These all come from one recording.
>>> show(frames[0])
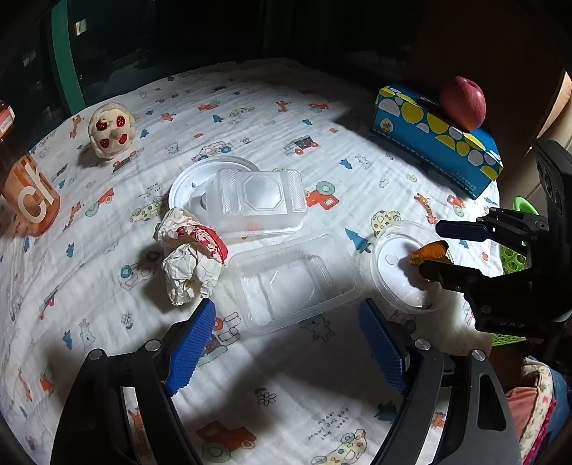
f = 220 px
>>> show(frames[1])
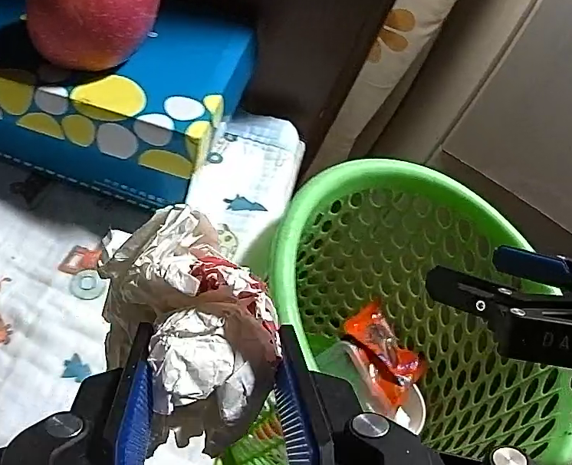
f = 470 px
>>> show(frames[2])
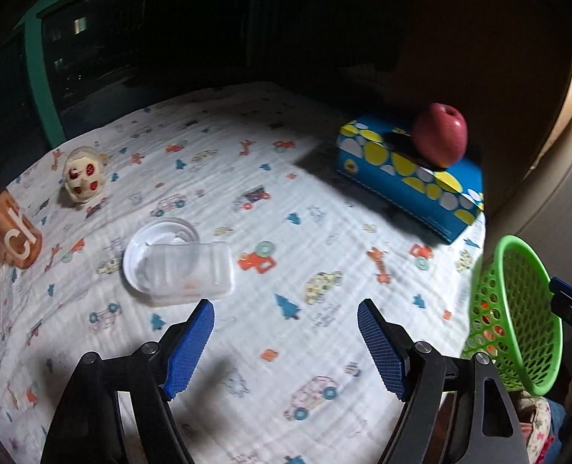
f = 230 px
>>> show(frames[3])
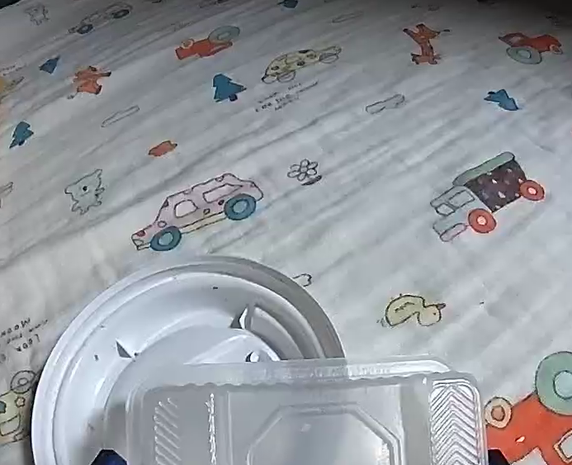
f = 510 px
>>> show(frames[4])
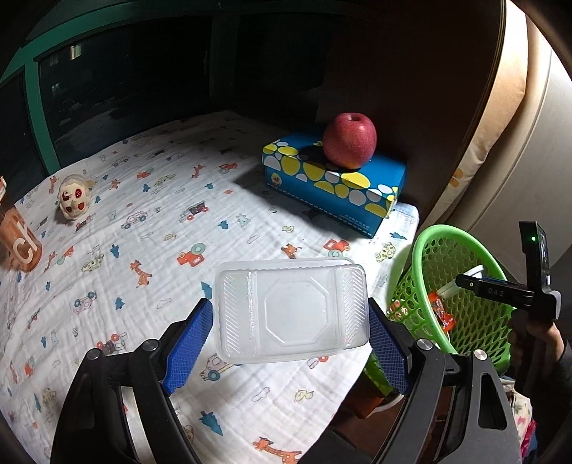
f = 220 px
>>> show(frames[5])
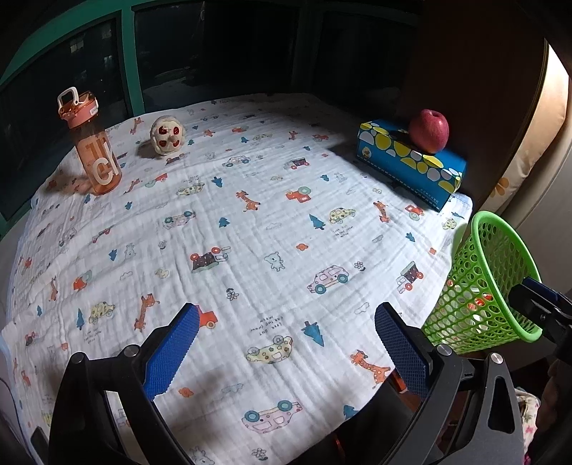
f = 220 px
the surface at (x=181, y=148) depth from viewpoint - 17 inches.
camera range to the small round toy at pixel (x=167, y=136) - 15 inches.
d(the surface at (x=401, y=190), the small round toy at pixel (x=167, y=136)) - 19 inches.
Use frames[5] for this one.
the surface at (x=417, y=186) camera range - 14 inches.
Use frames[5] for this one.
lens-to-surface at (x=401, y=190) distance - 15 inches.
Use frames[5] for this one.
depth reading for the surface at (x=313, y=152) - 17 inches.
